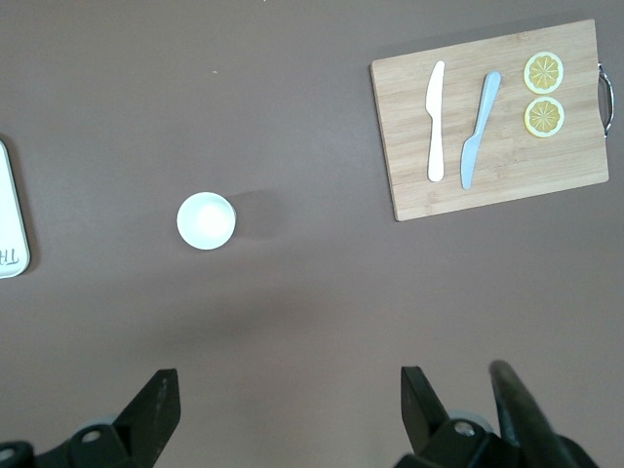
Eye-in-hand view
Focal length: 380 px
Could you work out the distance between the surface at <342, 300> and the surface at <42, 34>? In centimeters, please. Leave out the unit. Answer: 59.4
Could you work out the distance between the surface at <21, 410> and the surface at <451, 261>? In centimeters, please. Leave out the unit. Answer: 73.1
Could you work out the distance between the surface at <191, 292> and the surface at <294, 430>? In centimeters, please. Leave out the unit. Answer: 28.5
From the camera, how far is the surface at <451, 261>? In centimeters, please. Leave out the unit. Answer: 59.2
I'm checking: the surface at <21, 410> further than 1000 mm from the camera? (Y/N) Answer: N
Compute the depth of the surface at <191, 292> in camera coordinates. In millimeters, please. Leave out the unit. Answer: 591
